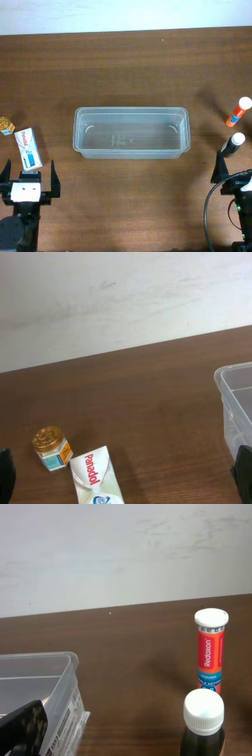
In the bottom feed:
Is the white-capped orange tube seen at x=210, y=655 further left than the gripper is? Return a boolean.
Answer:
false
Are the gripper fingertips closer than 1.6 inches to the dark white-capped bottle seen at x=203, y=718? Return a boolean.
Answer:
false
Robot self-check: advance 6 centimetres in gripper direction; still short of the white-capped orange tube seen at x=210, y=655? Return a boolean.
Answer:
true
